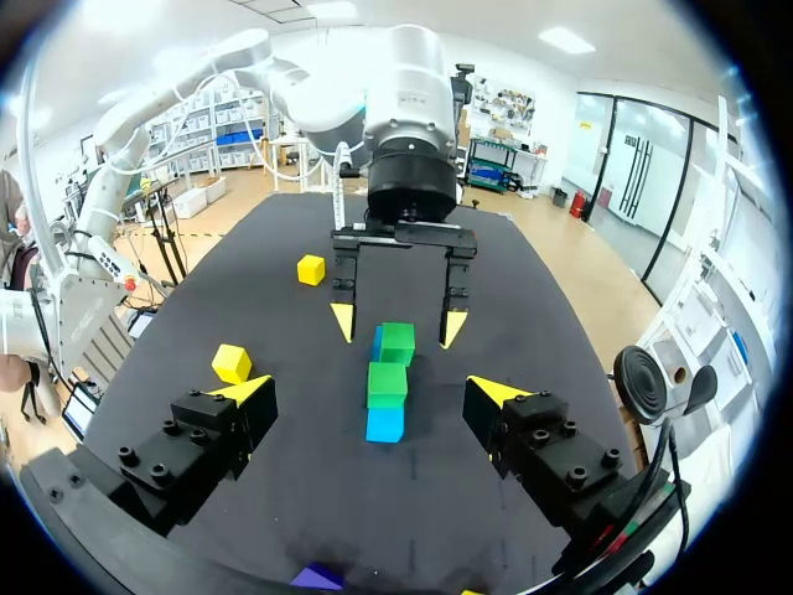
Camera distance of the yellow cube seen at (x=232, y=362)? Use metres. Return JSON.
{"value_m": 0.224}
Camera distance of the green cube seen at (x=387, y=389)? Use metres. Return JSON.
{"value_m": 0.191}
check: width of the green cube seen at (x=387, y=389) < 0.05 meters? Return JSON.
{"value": true}
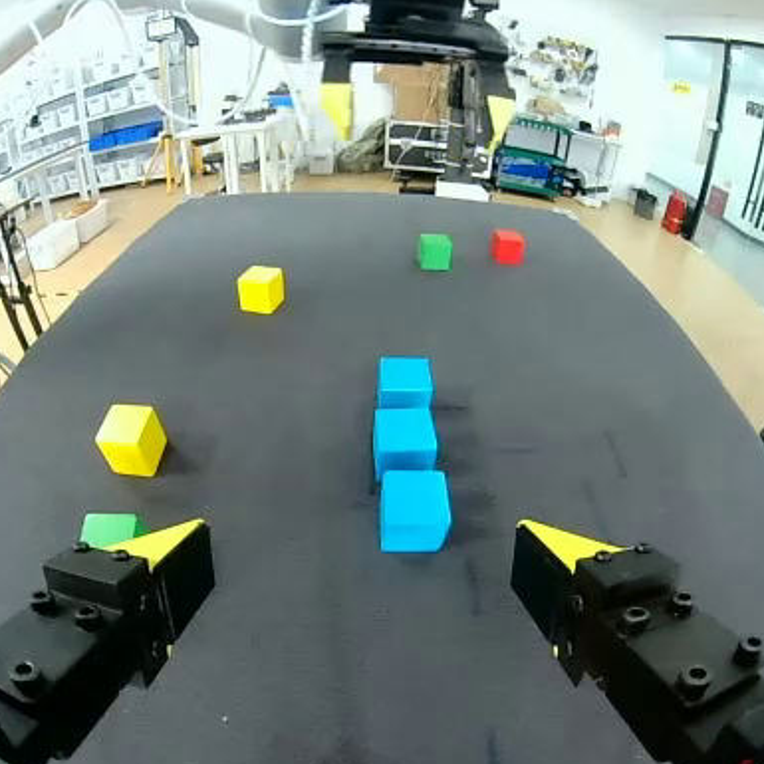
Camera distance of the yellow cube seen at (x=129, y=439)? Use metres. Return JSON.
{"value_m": 0.199}
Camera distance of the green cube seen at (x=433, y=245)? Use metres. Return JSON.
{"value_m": 0.416}
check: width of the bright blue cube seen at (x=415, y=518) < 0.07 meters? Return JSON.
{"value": true}
